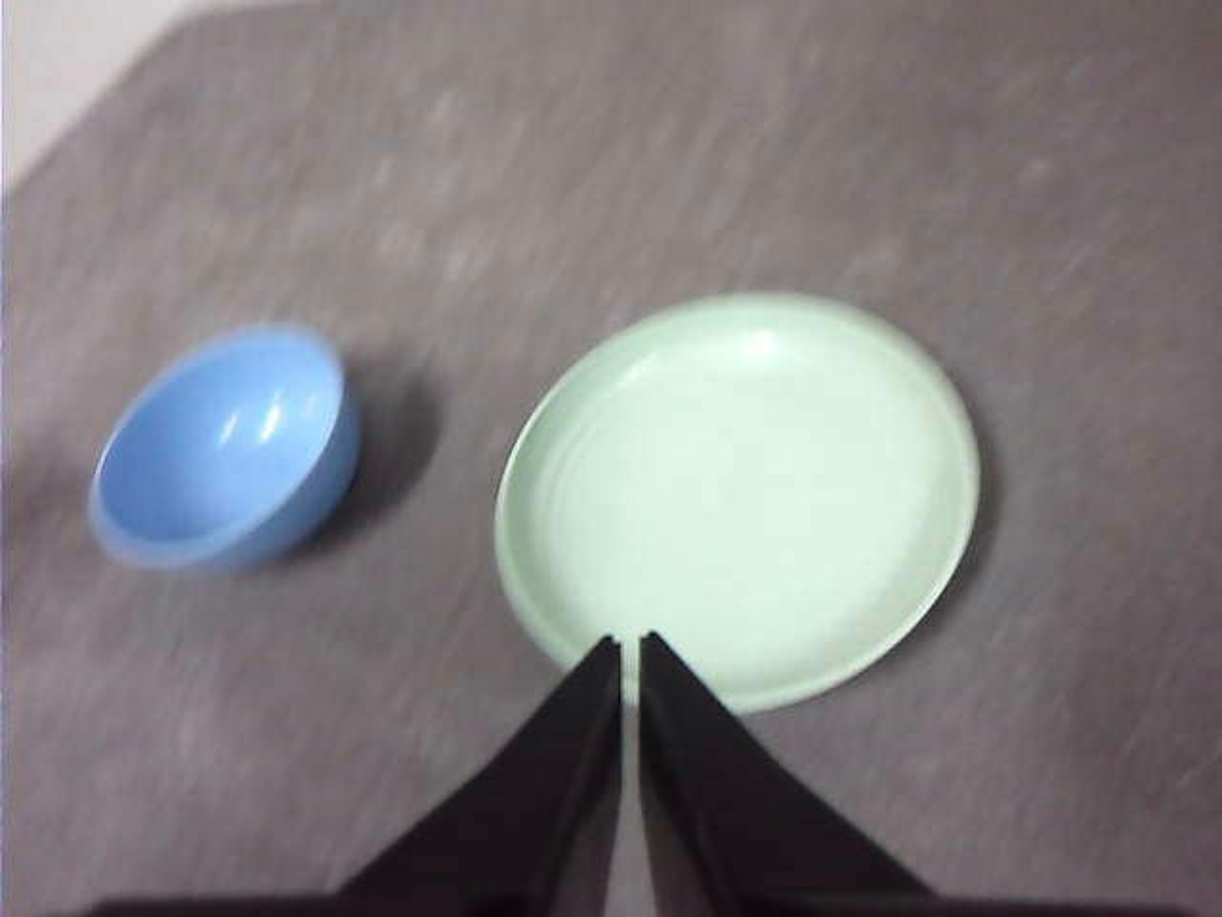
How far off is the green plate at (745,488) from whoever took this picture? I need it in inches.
It's about 15.0 inches away.
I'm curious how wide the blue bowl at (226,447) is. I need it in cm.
roughly 13.2 centimetres
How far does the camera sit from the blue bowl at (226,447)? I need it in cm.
47.5 centimetres from the camera.
